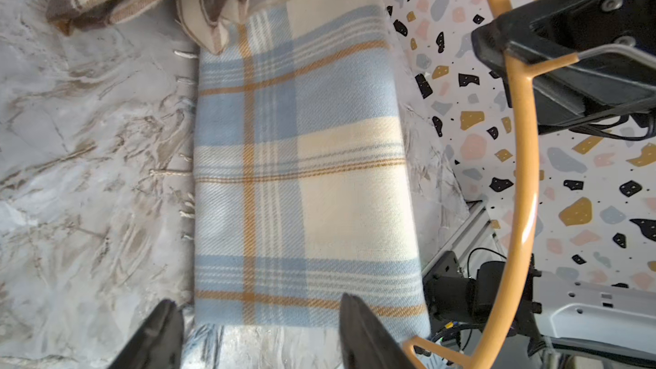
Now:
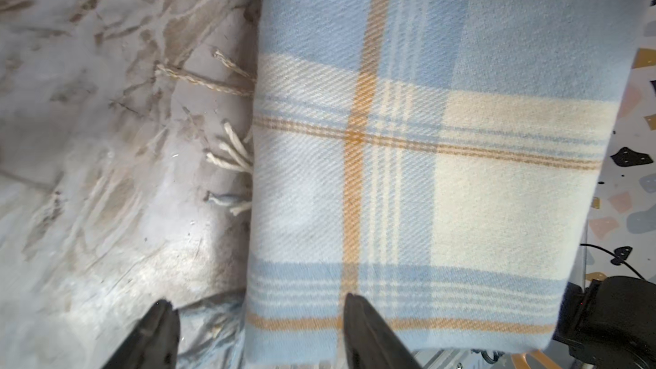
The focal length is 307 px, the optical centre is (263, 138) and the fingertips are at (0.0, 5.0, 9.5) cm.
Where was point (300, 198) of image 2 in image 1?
[215, 217]
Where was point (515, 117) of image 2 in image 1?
[334, 142]
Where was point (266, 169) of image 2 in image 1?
[197, 204]
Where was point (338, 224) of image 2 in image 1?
[241, 232]
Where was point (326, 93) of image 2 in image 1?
[227, 160]
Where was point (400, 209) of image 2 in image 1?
[281, 220]
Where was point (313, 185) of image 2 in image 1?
[224, 210]
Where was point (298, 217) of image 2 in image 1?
[215, 228]
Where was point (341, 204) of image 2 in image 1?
[243, 220]
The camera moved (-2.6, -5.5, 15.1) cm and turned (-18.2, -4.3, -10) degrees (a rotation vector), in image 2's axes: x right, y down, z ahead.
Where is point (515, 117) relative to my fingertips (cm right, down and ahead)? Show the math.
Match in image 1: (334, 142)
Lens distortion: small
Without the rotation = (334, 142) rotated by (18.2, 4.3, 10) degrees = (369, 57)
Parallax in x = 369 - 515 = -146 px
Pixels from centre = 369 - 263 = 106 px
Depth = (focal length * move right - pixels from centre * move ahead) / parallax = (307 * (-2.6) - 106 * 15.1) / (-146) = (-798.2 - 1600.6) / (-146) = -2398.8 / (-146) = 16.4 cm
Right of the camera = (x - centre x) * depth / focal length = (515 - 263) * 16.4 / 307 = 13.5 cm
Down from the camera = (y - centre y) * depth / focal length = (117 - 138) * 16.4 / 307 = -1.1 cm
Offset = (right, down, depth) - fingertips = (13.5, -1.1, 16.4) - (0.0, 5.0, 9.5) = (13.5, -6.1, 6.9) cm
Would closing now pinch that exact spot? no
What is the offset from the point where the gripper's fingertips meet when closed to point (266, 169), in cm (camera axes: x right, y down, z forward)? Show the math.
Match in image 1: (197, 204)
Lens distortion: small, but non-square pixels can throw off triangulation
Depth ~ 16.0 cm
Right of the camera = (x - centre x) * depth / focal length = (266 - 263) * 16.0 / 307 = 0.2 cm
Down from the camera = (y - centre y) * depth / focal length = (169 - 138) * 16.0 / 307 = 1.6 cm
Offset = (right, down, depth) - fingertips = (0.2, 1.6, 16.0) - (0.0, 5.0, 9.5) = (0.2, -3.4, 6.5) cm
Would closing now pinch that exact spot? no
